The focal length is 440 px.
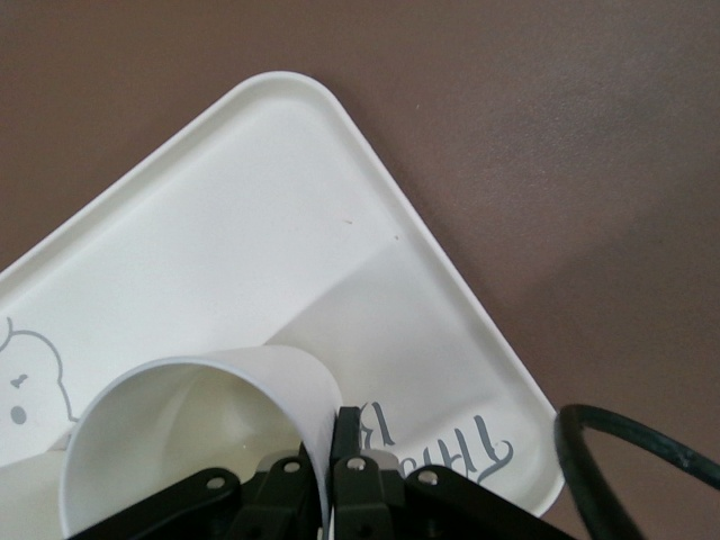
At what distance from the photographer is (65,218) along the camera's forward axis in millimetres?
217

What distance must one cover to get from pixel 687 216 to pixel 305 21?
18.7 centimetres

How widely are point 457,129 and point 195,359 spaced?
0.14m

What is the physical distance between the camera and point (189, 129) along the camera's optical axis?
19.2 centimetres

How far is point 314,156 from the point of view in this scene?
0.20m

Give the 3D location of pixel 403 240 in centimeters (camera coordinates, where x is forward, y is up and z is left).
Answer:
(19.2, 1.4, -1.8)

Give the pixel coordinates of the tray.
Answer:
(248, 203)

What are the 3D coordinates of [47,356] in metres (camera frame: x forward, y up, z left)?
(0.217, -0.042, 0.159)

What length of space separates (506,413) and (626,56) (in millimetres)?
159

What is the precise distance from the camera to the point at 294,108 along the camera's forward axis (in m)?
0.20

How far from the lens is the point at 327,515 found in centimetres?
11.4

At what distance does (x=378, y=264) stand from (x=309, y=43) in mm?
108

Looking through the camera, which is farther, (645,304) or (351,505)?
(645,304)

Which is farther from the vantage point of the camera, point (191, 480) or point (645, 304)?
point (645, 304)

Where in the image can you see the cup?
[192, 433]

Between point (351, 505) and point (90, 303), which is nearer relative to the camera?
point (351, 505)

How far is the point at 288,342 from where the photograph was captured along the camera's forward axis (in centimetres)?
20.0

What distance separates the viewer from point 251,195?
20.1 centimetres

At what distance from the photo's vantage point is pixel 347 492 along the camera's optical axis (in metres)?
0.10
